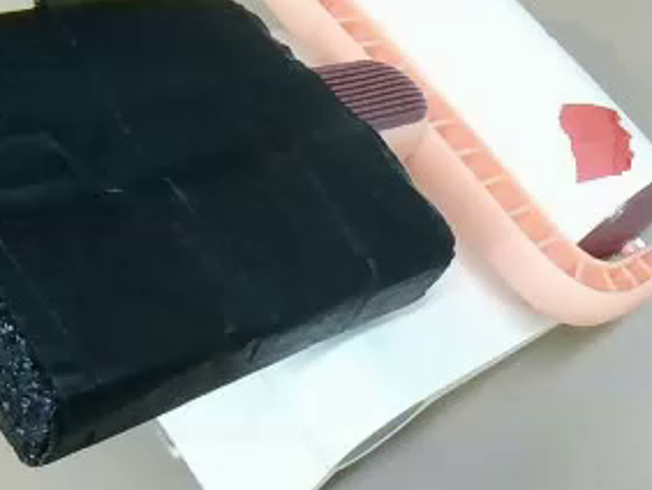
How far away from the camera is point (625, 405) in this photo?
224 mm

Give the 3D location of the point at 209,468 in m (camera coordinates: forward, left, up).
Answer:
(0.228, 0.033, -0.062)

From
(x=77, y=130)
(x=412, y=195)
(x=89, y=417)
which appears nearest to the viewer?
(x=89, y=417)

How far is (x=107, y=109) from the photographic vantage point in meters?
0.130

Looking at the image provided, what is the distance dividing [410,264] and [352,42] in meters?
0.074

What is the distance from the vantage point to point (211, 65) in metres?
0.150

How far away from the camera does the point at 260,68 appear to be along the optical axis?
0.157 metres

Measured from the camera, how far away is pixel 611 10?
25.2 centimetres

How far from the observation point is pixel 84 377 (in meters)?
0.100

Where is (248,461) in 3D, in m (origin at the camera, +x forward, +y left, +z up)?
(0.213, 0.020, -0.056)

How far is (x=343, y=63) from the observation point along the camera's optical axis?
7.36 inches

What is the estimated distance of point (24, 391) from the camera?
0.100m

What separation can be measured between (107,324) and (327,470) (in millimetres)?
102

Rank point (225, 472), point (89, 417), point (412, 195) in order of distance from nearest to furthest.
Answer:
point (89, 417) < point (412, 195) < point (225, 472)

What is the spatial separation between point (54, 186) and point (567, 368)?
16.2 cm

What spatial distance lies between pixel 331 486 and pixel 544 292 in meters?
0.091

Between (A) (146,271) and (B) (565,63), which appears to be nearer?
(A) (146,271)

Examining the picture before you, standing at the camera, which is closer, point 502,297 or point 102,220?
point 102,220

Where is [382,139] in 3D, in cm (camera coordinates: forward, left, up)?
(16.5, -1.1, 2.1)

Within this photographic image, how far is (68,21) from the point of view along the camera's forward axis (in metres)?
0.139

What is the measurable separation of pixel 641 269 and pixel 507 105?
0.164 ft

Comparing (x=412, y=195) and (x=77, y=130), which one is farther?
(x=412, y=195)
